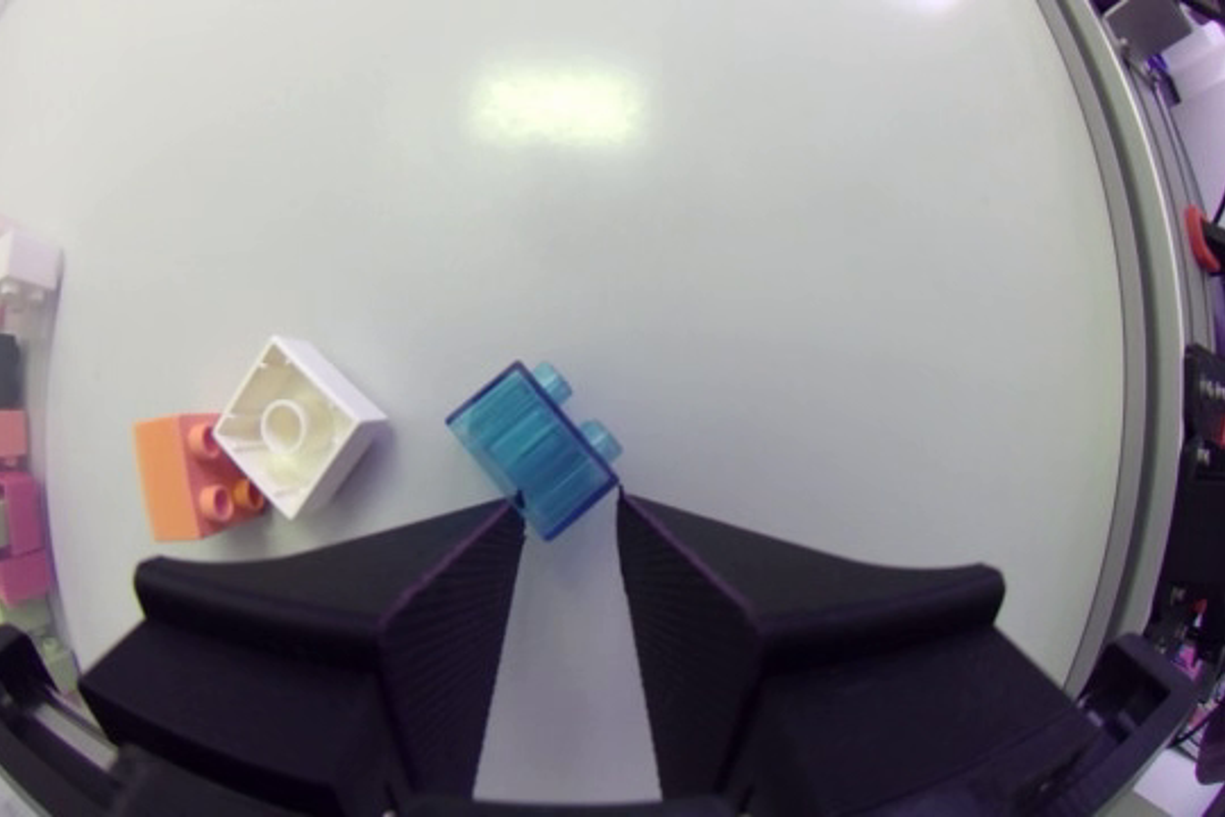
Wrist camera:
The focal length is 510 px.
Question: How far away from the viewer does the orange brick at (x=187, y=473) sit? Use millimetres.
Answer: 98 mm

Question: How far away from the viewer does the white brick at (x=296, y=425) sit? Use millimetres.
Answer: 111 mm

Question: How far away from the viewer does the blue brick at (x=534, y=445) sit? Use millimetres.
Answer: 97 mm

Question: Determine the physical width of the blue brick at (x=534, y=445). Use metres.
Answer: 0.019 m

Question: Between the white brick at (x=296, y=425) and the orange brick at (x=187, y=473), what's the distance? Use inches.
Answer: 1.3 in

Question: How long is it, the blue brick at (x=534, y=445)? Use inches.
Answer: 1.2 in

